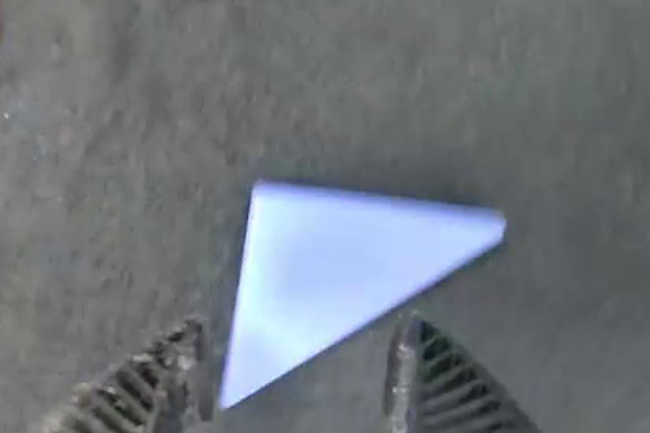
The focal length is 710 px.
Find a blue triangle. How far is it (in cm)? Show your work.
Location: (333, 258)
Edge pixels: (285, 183), (368, 320)
Apparent span = √((368 − 285)² + (320 − 183)²) = 160 px
Actual span ≈ 3.2 cm
Distance from the camera = focal length × actual span ÷ apparent span = 710 × 3.2 ÷ 160 = 14.2 cm
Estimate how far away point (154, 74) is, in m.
0.130
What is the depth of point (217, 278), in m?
0.148
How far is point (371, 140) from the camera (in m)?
0.136
